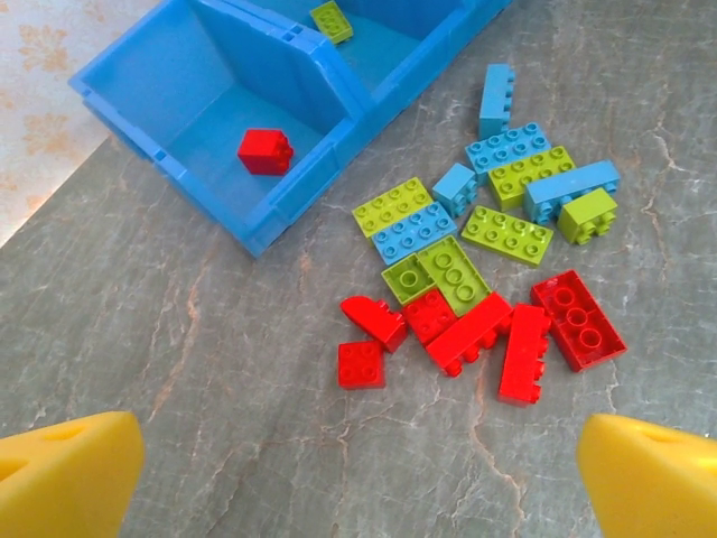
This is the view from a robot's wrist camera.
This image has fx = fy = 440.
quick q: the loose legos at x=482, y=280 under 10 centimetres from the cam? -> Nope.
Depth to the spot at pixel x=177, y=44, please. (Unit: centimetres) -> Roughly 45.0 centimetres.
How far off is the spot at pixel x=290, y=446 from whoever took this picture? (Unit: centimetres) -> Somewhere near 32.8 centimetres.
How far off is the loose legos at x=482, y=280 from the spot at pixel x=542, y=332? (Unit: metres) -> Just about 0.058 metres.
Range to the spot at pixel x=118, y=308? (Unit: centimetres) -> Approximately 42.5 centimetres.
